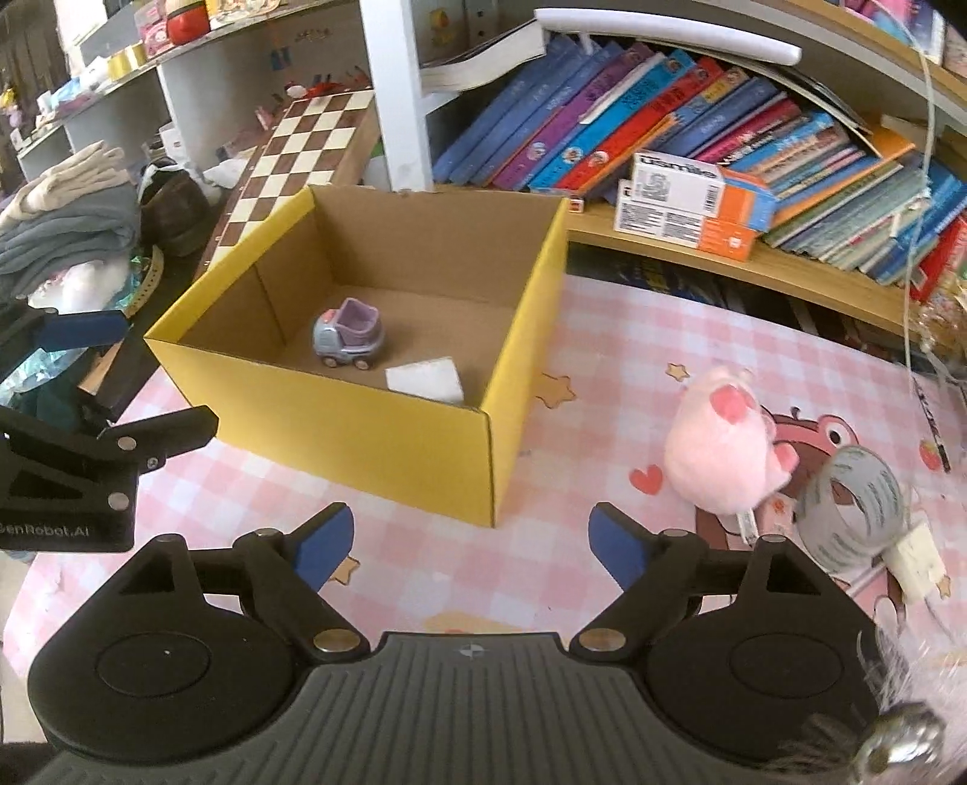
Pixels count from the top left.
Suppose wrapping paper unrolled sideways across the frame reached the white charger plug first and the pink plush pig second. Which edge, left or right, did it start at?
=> left
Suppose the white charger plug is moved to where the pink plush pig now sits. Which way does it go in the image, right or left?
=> right
